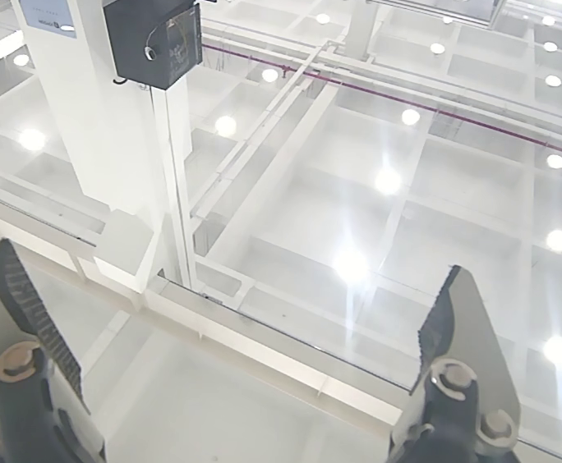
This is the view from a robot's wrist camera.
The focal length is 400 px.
The 3D distance between the ceiling seen at <398, 139> and the spot at pixel <160, 353> comes to 3.34 m.
The 3D distance between the spot at pixel <79, 41> and the spot at pixel <115, 315> comes to 2.41 m.
The 3D distance between the spot at pixel <135, 274> and the spot at pixel <407, 326> comes to 2.15 m.
The 3D distance between the spot at pixel <504, 258> and the spot at pixel <137, 230> comes to 3.22 m.
In camera coordinates, the spot at pixel <504, 258> has a depth of 3.71 m.
The image puts the ceiling seen at <398, 139> at a depth of 4.49 m.
The image puts the spot at pixel <79, 41> at a depth of 1.71 m.
